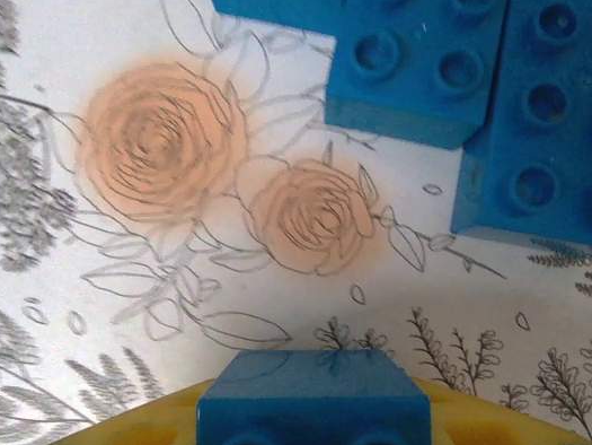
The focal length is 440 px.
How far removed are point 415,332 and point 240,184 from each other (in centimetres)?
5.3

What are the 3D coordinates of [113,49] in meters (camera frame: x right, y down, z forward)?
(-0.045, -0.043, 0.110)

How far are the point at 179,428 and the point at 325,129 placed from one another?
70 millimetres

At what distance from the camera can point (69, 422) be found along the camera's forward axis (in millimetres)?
100

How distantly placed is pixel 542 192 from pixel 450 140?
2.3 cm

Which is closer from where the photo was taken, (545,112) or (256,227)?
(545,112)

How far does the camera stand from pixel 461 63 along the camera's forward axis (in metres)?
0.084

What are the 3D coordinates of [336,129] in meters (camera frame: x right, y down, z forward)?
(0.010, -0.022, 0.105)

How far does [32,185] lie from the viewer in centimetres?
10.7

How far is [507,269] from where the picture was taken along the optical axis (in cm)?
9.9

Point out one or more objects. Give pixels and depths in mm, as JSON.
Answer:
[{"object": "blue lego", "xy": [315, 425], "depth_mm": 63}]

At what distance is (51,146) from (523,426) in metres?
0.116

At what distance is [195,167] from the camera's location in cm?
10.6

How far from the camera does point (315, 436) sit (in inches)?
2.47

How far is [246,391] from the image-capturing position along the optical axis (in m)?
0.068

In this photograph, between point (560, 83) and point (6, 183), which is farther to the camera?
point (6, 183)

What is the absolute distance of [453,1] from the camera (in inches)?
3.25
